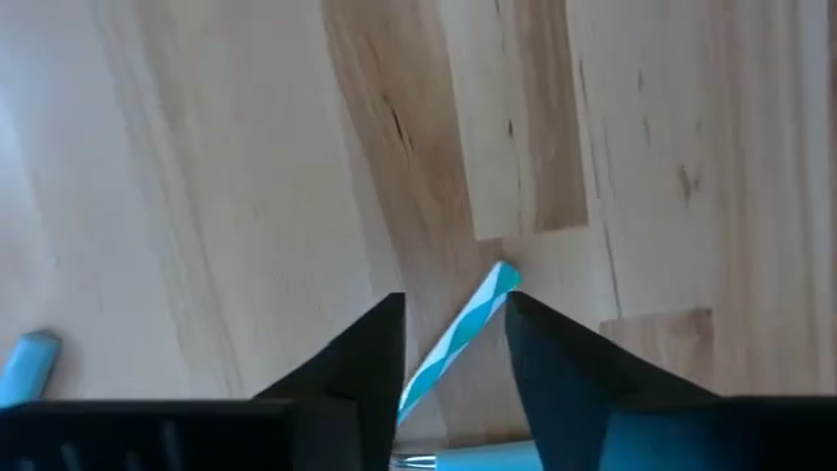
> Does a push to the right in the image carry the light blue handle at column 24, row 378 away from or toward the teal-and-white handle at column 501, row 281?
toward
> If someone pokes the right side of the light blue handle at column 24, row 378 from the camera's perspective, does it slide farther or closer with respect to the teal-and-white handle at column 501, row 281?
farther
